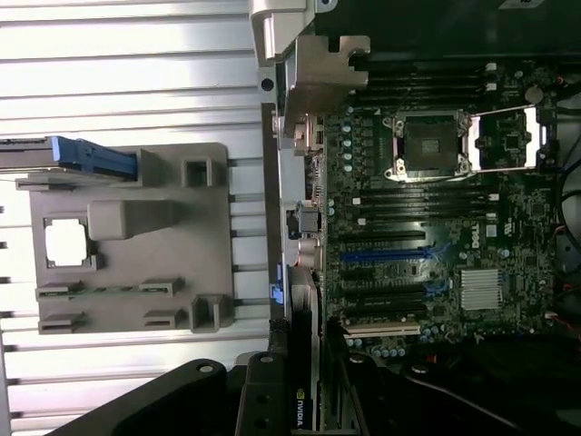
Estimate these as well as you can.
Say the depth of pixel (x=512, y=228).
Somewhere near 39.3 centimetres.
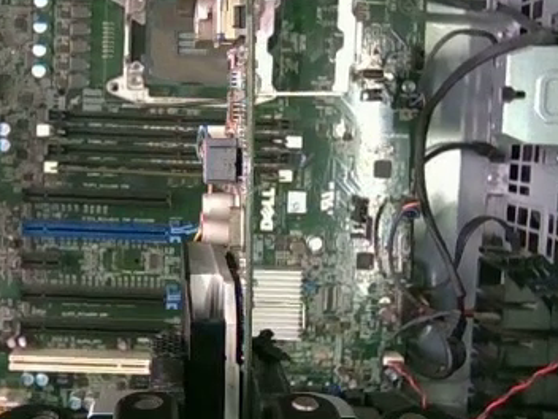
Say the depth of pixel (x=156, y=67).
Somewhere near 36.7 centimetres.
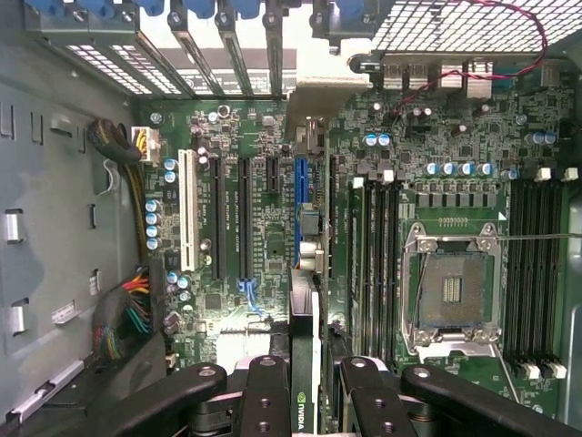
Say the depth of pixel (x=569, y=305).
Somewhere near 27.3 centimetres.
